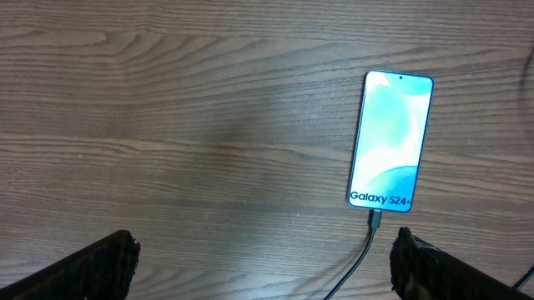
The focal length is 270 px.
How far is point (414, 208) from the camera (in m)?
0.324
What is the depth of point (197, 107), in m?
0.318
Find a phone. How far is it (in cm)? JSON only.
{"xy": [397, 92], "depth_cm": 30.2}
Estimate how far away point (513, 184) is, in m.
0.318
